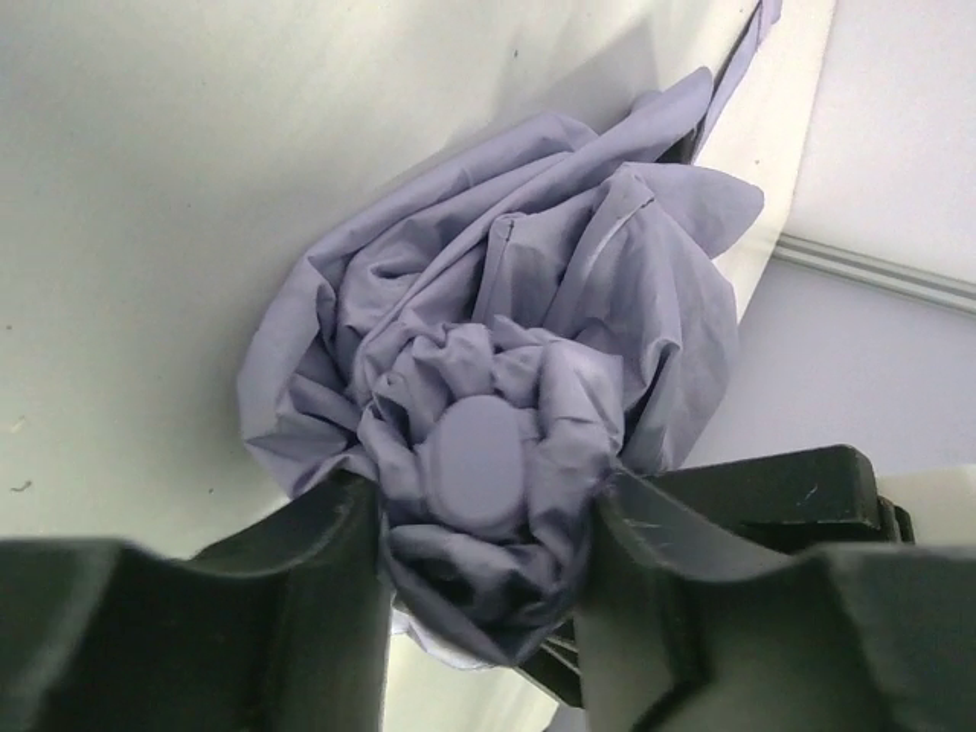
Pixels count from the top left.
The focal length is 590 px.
depth to the compact lavender-grey fabric umbrella near (504, 351) ... 117 millimetres
the compact lavender-grey fabric umbrella near (504, 351) horizontal offset from tool tip ... right 5 millimetres
jaw tip to the round cap near (476, 458) distance ... 43 millimetres
